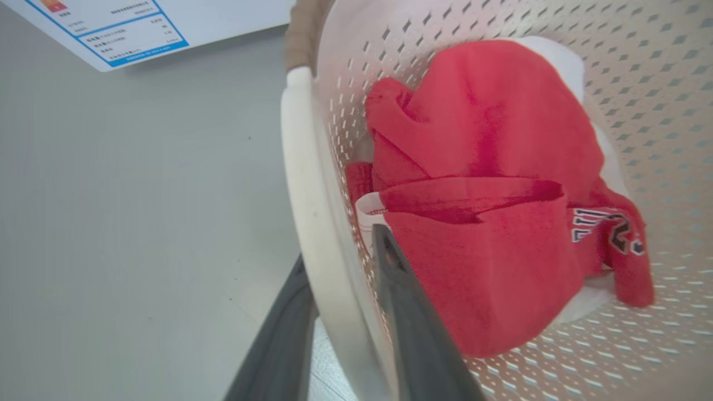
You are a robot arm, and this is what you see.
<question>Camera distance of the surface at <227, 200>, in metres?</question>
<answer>Somewhere near 0.252 metres.</answer>
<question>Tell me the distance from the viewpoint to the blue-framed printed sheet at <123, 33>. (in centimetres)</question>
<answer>It's roughly 19.8 centimetres from the lens.</answer>
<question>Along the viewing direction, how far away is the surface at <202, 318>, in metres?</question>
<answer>The camera is 0.236 metres from the surface at <202, 318>.</answer>
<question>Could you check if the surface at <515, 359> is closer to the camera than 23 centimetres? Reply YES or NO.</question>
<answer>YES</answer>
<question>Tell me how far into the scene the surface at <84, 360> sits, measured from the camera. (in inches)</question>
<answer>Roughly 9.0 inches from the viewpoint.</answer>
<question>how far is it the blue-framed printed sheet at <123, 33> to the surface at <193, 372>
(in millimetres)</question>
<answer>Somewhere around 280 millimetres.</answer>
